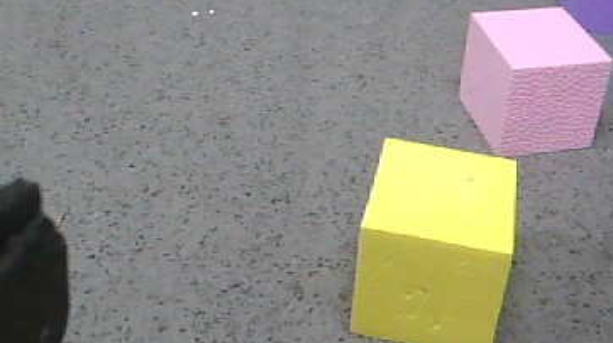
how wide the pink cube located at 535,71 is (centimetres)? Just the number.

8.7

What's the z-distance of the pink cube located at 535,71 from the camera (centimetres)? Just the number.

44.2

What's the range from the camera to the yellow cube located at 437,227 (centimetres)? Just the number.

32.7

